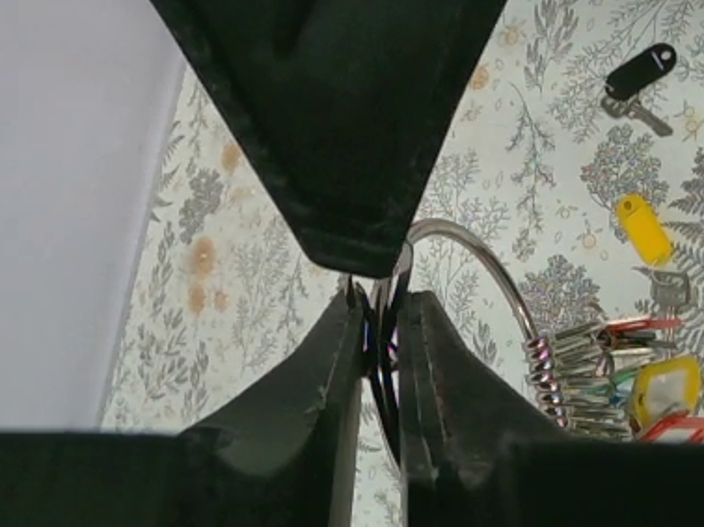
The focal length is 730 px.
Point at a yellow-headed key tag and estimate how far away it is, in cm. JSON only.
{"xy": [634, 211], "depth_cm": 45.5}
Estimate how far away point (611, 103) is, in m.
0.476
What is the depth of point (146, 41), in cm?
78.9
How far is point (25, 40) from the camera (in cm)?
69.4
